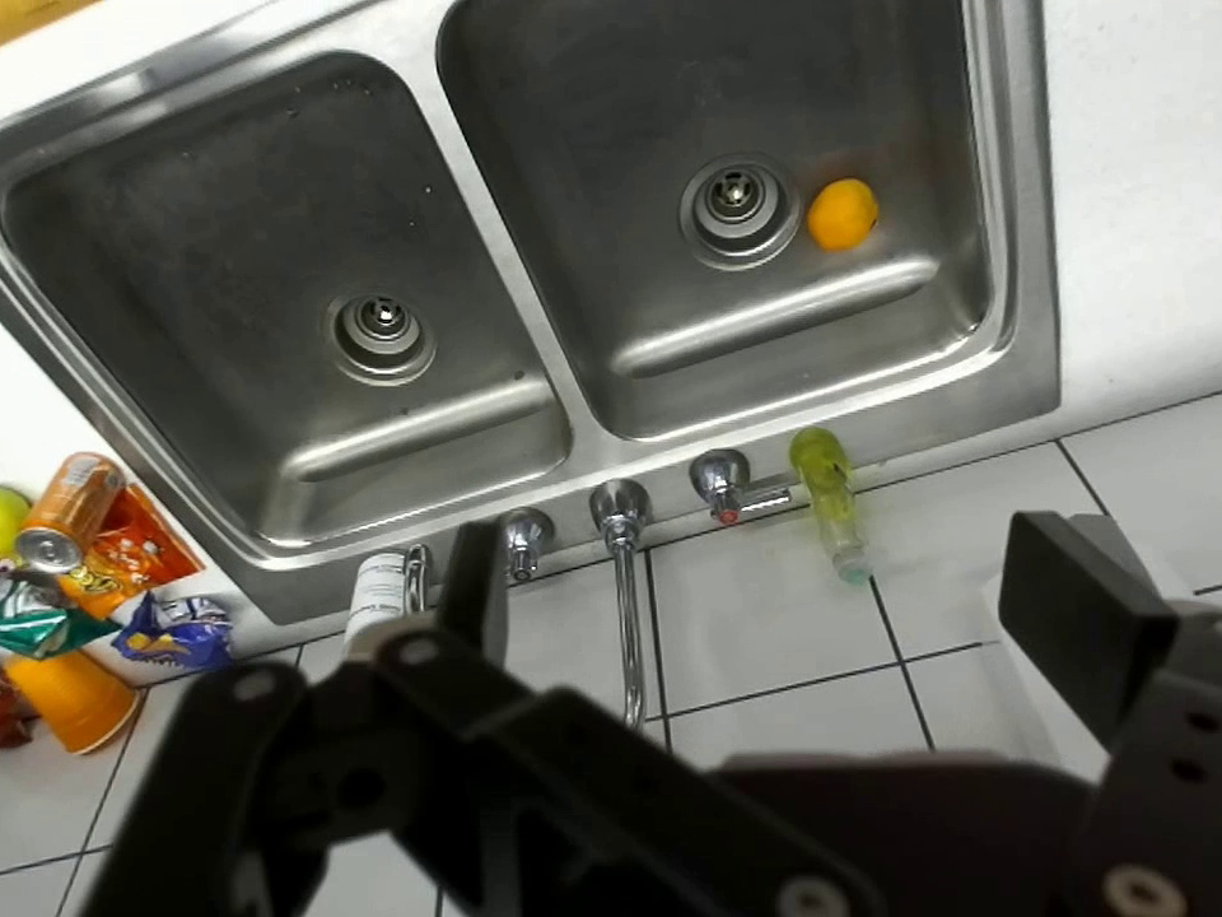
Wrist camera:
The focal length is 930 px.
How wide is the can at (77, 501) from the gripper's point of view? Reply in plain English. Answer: Approximately 5.8 centimetres.
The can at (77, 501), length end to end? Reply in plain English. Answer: About 11.8 centimetres, I think.
